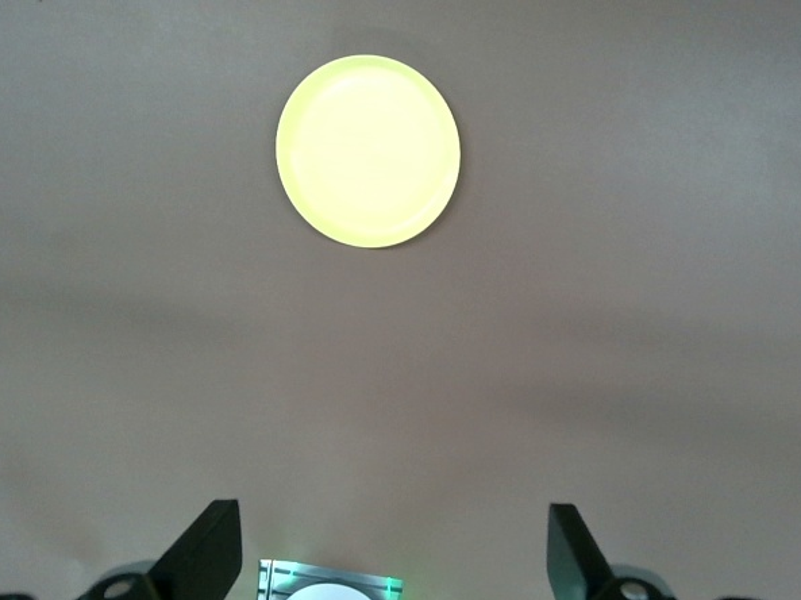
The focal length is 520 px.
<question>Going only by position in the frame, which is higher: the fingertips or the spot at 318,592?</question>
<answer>The fingertips are higher in the frame.</answer>
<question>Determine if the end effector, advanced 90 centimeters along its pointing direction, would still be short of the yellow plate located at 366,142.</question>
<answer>nope</answer>
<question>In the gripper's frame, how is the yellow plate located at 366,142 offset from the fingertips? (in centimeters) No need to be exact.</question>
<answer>Move the gripper 5 centimeters left, 20 centimeters up and 40 centimeters forward.</answer>
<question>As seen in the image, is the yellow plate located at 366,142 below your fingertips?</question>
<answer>Nope.</answer>
